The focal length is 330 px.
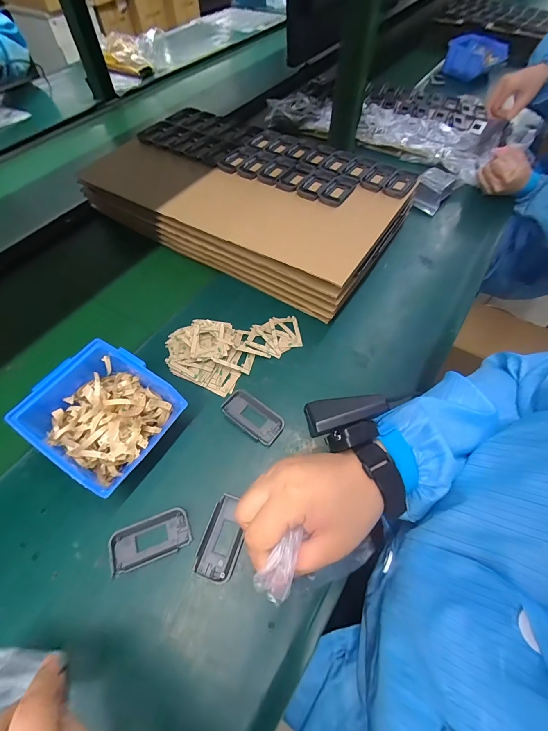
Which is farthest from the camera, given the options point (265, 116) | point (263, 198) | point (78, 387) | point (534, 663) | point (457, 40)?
point (457, 40)

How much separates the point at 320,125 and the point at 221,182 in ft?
1.200

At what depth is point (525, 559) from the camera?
204mm

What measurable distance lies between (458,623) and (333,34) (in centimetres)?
114.1

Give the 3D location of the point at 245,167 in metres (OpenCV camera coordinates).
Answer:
(-0.049, -0.346, 0.570)

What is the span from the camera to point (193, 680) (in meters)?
0.275

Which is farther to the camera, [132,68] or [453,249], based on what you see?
[132,68]

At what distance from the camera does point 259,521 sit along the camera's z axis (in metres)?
0.237

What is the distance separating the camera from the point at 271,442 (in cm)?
37.8

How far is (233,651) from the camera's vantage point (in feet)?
0.941

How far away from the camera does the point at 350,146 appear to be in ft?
2.213

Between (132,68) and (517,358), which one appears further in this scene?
(132,68)

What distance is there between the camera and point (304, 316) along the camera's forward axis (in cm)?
47.8

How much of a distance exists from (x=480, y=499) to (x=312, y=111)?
2.907ft

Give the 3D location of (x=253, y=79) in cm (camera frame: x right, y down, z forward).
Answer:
(-6.8, -94.2, 107.3)

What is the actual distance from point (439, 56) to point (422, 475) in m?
1.353

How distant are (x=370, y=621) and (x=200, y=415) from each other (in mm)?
262

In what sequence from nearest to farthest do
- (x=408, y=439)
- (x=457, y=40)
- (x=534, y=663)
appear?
1. (x=534, y=663)
2. (x=408, y=439)
3. (x=457, y=40)

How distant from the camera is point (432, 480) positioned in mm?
268

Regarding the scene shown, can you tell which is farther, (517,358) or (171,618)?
(517,358)

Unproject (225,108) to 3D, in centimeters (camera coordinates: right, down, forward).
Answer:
(-17.5, -92.1, 116.7)

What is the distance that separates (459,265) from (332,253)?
8.37 inches

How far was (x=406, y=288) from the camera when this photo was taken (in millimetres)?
511
